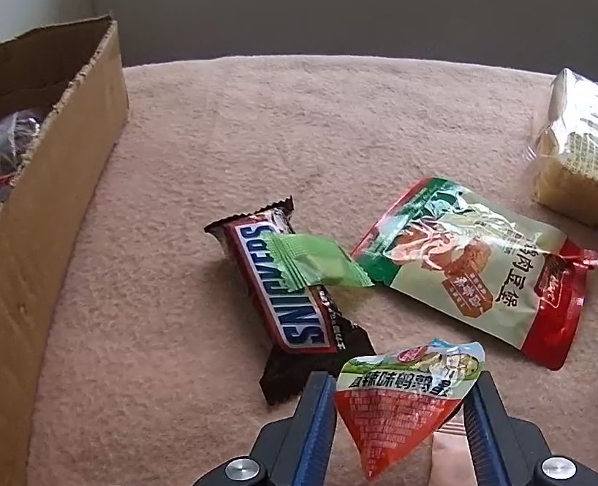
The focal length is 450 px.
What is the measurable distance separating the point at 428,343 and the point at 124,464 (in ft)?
0.38

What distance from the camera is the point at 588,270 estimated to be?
0.591ft

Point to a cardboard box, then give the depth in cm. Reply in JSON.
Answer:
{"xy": [43, 191], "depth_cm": 15.1}

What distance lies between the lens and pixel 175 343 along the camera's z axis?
15.8 centimetres

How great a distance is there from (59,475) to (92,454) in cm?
1.5

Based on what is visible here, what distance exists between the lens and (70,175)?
177 millimetres

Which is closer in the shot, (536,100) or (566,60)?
(536,100)

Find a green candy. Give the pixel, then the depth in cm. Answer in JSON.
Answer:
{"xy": [313, 261], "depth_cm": 15.5}

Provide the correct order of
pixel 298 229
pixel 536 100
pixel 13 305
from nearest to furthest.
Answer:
pixel 13 305 → pixel 298 229 → pixel 536 100

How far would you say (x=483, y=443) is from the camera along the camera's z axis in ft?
0.25

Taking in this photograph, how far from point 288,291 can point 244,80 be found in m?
0.18

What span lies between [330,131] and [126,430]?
0.18m

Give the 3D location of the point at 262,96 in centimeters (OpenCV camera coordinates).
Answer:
(-2.5, -9.0, 26.9)

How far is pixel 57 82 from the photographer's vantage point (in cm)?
24.5

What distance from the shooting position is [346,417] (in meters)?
0.11

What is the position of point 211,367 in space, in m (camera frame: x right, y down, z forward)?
(-0.032, 0.042, 0.152)

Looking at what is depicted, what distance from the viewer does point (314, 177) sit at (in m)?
0.22

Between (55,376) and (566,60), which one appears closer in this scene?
(55,376)

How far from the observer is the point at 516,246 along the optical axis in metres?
0.17

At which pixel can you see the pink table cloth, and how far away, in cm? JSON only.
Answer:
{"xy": [190, 440], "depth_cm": 13.3}
